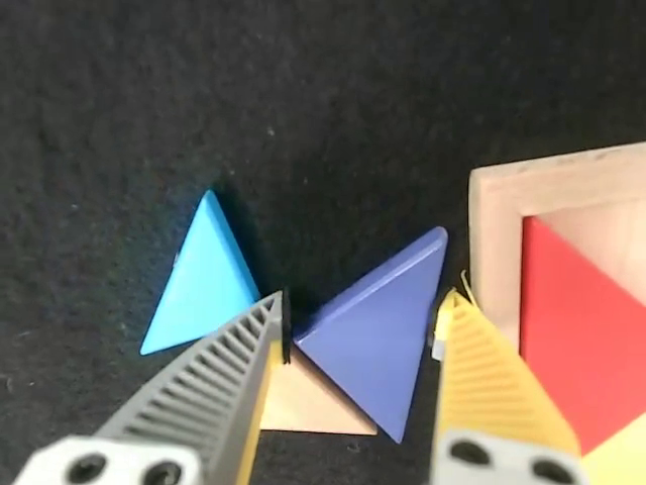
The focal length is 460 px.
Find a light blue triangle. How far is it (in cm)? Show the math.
Location: (202, 278)
Opposite edges: (172, 270), (254, 302)
Apparent span = √((254 - 172)² + (302 - 270)²) = 88 px
True span ≈ 2.1 cm
Depth = focal length × true span / apparent span = 460 × 2.1 / 88 = 11.0 cm
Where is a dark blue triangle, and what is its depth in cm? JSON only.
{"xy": [379, 338], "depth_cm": 12.1}
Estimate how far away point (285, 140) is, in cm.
10.3
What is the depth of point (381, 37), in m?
0.094
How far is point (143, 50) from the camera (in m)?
0.095
